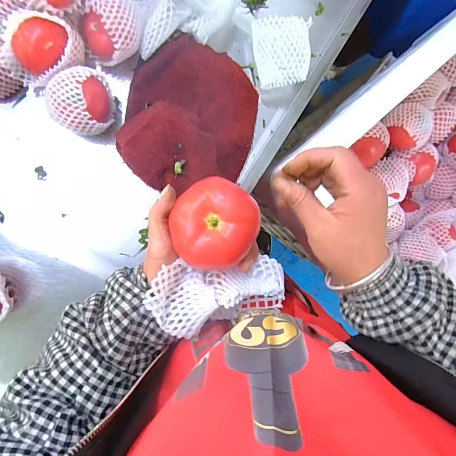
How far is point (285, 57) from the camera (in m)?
0.417
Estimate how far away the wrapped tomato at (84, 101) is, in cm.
40.3
